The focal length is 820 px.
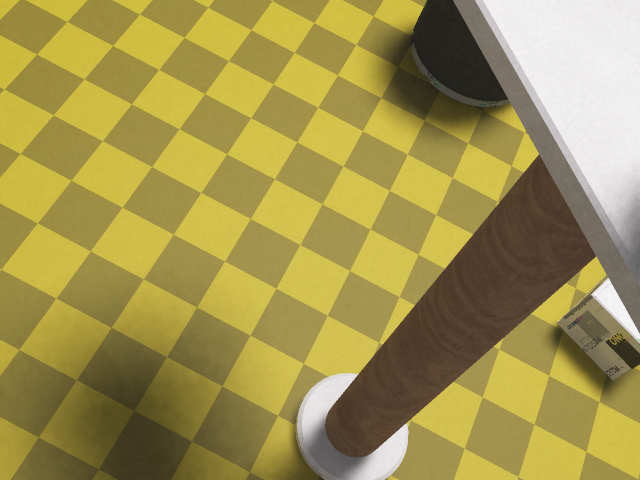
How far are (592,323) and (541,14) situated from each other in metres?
0.307

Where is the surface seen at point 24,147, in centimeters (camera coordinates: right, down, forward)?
(-16.0, -5.0, 44.5)

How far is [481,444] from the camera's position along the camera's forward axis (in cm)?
42.5

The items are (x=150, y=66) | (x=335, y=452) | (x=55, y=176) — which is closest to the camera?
(x=335, y=452)

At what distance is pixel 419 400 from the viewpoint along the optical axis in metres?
0.322

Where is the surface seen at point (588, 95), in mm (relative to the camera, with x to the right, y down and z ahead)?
(55, -29, 167)

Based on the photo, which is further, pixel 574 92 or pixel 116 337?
pixel 116 337

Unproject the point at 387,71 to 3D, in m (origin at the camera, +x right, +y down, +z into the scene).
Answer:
(0.044, -0.110, 0.535)

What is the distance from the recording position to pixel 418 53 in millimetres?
530

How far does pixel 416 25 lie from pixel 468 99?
0.199 feet

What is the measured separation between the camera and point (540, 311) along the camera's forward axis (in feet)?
1.554

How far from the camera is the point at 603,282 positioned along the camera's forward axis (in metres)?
0.447

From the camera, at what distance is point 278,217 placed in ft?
1.515

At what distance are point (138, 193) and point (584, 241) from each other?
291 mm

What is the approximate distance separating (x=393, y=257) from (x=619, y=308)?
0.407ft

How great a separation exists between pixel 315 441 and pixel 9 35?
291mm

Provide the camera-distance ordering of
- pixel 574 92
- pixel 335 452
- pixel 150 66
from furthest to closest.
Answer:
pixel 150 66 > pixel 335 452 > pixel 574 92

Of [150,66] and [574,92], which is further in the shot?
[150,66]

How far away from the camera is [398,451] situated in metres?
0.404

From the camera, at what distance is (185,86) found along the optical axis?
490 mm

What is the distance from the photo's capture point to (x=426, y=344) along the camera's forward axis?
0.938ft
